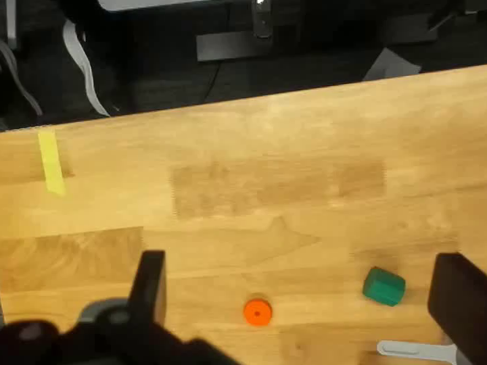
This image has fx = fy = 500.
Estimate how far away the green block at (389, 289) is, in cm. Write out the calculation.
Real span: about 4.6 cm
Edge pixels: (366, 280), (403, 295)
Span in the image = sqrt((403 - 366)^2 + (295 - 280)^2) = 40 px
Distance from the camera = focal length * real span / span in the image = 500 * 4.6 / 40 = 57.5 cm
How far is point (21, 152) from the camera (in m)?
0.680
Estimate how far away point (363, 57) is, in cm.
125.8
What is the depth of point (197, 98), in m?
1.349
